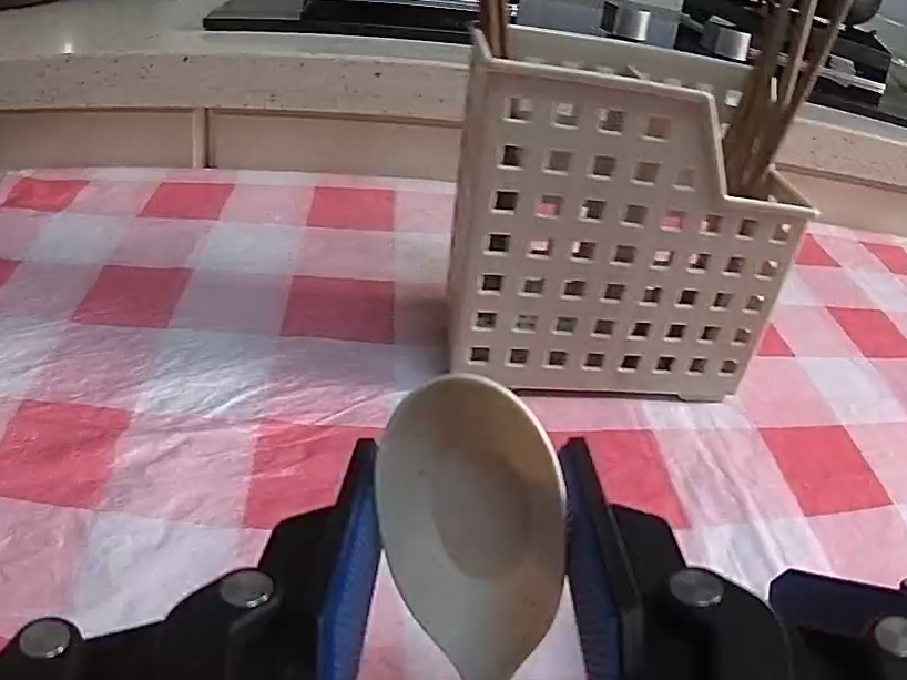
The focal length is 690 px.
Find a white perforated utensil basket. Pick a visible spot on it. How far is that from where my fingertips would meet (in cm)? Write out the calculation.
Where the fingertips would meet: pixel (471, 471), depth ≈ 13.1 cm
White perforated utensil basket: pixel (608, 266), depth ≈ 27.1 cm
Forward = object depth - fingertip depth = 27.1 - 13.1 = 14.0 cm
Right of the fingertips ≈ 5.4 cm
Down from the fingertips ≈ -4.5 cm
Distance = √(forward² + right² + down²) = √(14.0² + 5.4² + (-4.5)²) = 15.7 cm
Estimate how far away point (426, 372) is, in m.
0.31
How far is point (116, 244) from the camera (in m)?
0.37
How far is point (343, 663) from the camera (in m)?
0.07
